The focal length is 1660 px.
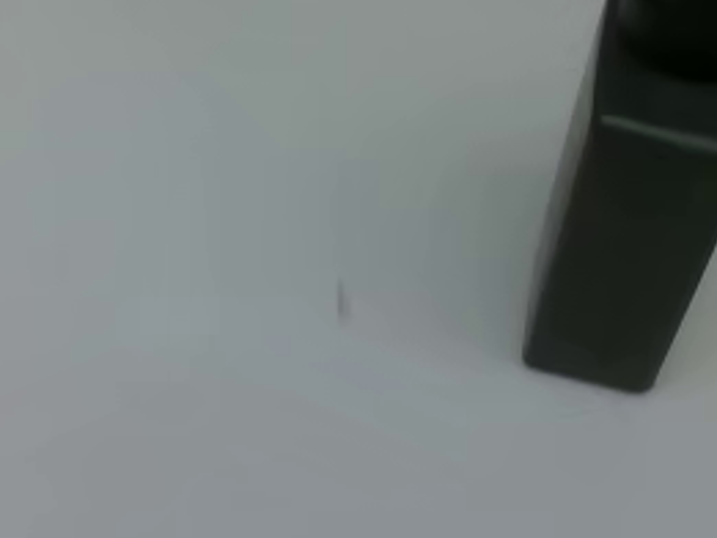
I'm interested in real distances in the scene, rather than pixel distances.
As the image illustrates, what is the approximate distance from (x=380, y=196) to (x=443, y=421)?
0.067 m

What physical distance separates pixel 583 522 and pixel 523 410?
3.1cm

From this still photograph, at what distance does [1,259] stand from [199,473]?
0.256ft

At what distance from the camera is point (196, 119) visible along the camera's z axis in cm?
45.2

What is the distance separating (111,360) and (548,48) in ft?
0.517

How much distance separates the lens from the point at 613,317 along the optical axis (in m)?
0.387

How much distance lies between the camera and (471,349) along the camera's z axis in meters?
0.421

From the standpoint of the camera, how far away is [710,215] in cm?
34.3

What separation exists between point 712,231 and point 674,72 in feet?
0.120

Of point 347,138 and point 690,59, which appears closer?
point 690,59

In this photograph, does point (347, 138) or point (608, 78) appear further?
point (347, 138)

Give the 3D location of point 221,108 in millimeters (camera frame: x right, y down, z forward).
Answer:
(-38, -44, 454)

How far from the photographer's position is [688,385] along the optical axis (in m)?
0.420

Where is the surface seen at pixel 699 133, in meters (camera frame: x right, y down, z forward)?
(0.067, -0.027, 0.327)

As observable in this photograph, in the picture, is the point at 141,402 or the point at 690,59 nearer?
the point at 690,59

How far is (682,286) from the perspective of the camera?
368 mm

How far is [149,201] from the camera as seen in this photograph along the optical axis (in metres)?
0.437

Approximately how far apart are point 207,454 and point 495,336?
7.9 centimetres

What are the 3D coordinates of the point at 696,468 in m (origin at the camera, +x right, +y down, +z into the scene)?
(0.081, 0.047, 0.408)

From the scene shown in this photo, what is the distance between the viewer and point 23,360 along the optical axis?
409 millimetres

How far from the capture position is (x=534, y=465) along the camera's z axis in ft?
1.329
